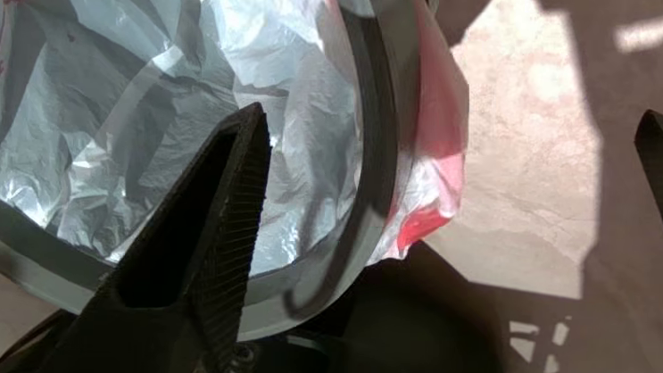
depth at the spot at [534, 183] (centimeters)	51.0
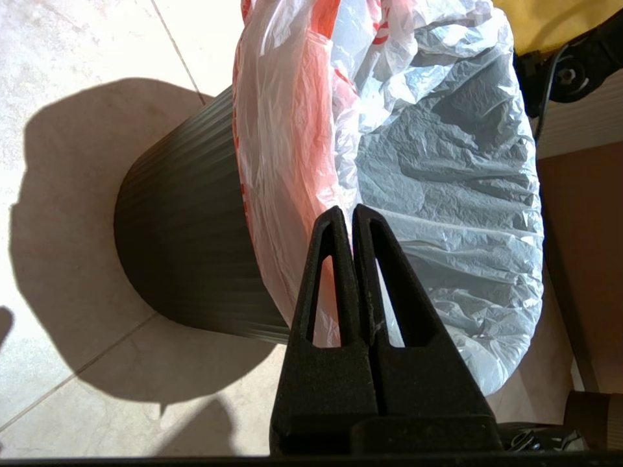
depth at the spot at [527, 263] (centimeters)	28.2
